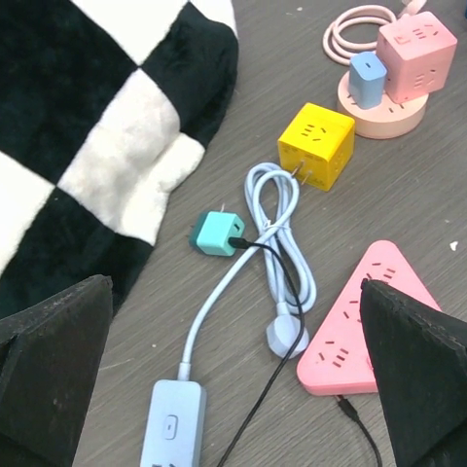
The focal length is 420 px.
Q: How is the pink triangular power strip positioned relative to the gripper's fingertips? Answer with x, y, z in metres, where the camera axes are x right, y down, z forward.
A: (0.078, 0.092, 0.189)
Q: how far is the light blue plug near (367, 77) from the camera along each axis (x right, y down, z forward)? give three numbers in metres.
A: (0.129, -0.164, 0.432)
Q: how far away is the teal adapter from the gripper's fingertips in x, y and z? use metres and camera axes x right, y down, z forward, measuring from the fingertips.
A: (-0.019, -0.028, 0.274)
